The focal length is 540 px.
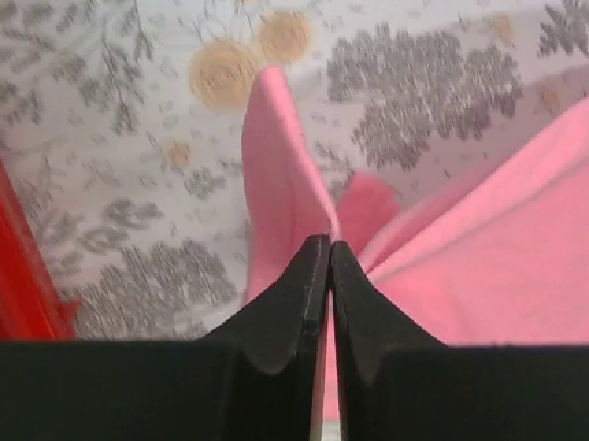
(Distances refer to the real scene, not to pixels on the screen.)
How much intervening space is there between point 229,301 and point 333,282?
22.5 centimetres

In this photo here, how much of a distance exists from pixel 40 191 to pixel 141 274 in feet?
0.23

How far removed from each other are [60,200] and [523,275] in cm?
28.7

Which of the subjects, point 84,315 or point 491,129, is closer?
point 84,315

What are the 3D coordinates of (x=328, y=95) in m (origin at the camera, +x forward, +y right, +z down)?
(0.318, 0.020, -0.075)

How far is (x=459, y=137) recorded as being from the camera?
0.34 meters

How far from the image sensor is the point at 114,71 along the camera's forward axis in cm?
29.6

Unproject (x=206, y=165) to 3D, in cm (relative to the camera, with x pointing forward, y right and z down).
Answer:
(31.3, -5.1, -3.2)

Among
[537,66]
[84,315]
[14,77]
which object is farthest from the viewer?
[537,66]

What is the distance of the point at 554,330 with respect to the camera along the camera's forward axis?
0.36 m

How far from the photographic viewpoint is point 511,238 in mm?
342

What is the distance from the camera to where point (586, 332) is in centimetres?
36.5

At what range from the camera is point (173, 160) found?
1.016 feet

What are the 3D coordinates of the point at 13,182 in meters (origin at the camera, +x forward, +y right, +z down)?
(0.297, -0.151, -0.021)

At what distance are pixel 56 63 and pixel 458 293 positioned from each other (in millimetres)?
271

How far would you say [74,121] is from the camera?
0.30 meters

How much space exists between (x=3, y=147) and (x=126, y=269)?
92 millimetres

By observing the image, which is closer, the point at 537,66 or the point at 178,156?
the point at 178,156

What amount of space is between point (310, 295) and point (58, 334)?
0.597 ft

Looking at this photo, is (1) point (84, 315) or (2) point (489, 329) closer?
(1) point (84, 315)

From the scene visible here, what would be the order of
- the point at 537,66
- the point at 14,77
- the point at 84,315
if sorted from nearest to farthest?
the point at 14,77 → the point at 84,315 → the point at 537,66

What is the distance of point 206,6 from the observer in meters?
0.30

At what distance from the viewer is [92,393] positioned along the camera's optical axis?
0.03 metres
